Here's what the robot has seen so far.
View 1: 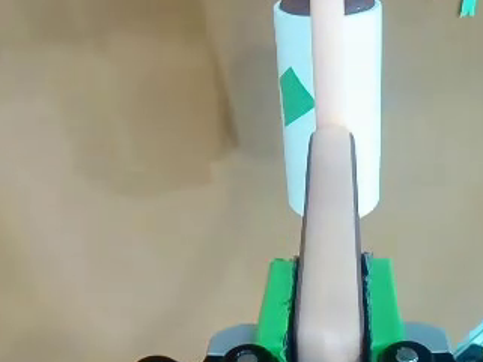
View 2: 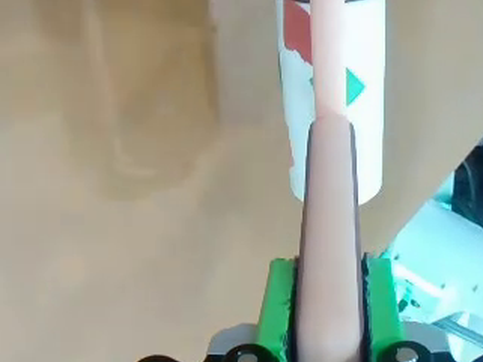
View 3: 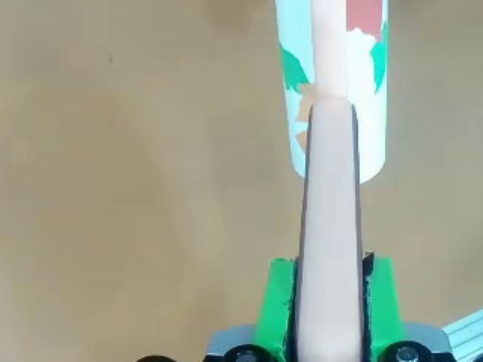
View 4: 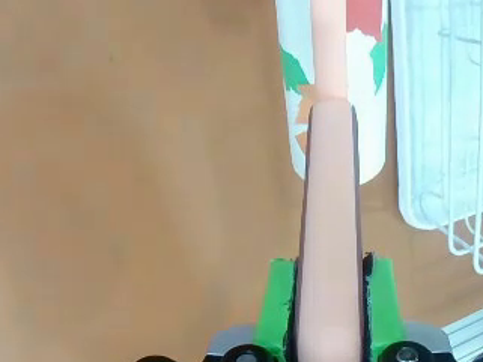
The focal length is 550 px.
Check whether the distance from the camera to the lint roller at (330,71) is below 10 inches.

yes

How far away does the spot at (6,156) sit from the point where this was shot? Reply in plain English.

In camera coordinates, the spot at (6,156) has a depth of 14 inches.

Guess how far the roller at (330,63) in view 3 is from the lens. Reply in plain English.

From where the picture was taken, the roller at (330,63) in view 3 is about 7 inches away.

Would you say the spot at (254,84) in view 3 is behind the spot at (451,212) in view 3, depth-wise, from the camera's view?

no

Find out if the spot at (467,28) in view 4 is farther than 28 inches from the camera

no

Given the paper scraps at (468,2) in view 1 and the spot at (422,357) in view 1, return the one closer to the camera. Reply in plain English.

Between the paper scraps at (468,2) in view 1 and the spot at (422,357) in view 1, the lens is nearest to the spot at (422,357) in view 1.

